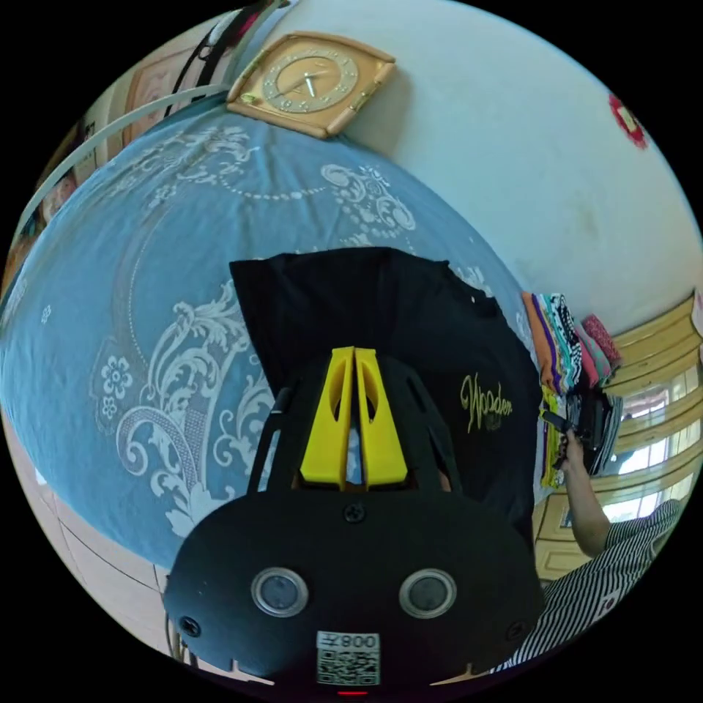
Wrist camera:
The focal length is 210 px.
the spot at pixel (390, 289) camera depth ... 40.3 centimeters.
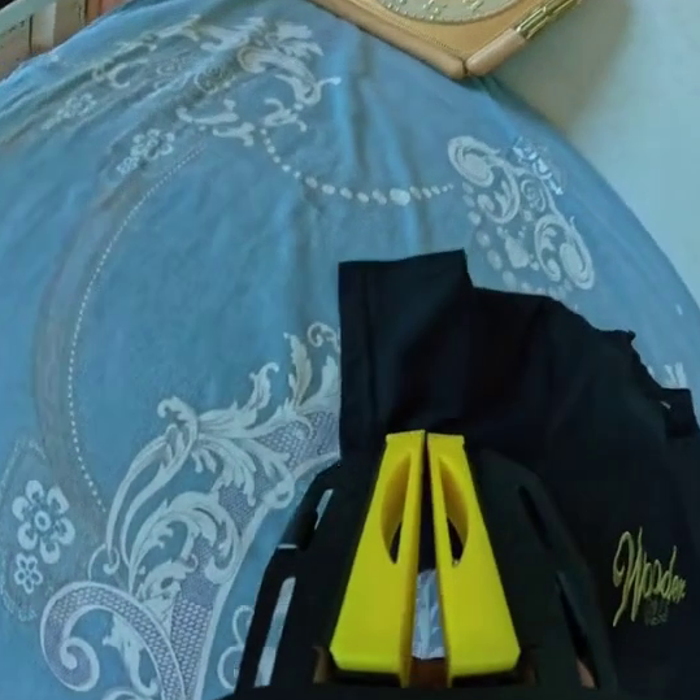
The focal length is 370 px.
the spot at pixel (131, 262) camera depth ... 29.7 centimeters.
